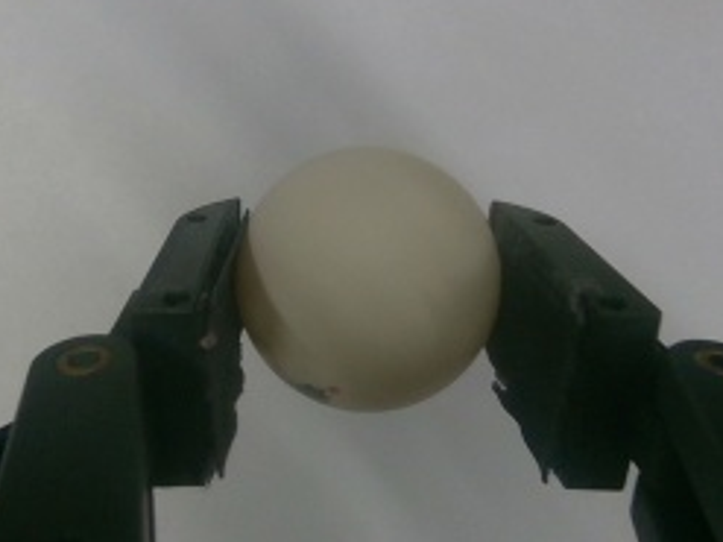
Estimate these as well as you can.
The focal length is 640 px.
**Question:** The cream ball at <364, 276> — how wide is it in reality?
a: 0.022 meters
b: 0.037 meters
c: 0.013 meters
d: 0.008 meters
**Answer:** b

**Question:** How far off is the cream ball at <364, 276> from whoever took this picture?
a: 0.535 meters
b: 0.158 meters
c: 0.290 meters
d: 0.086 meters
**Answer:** d

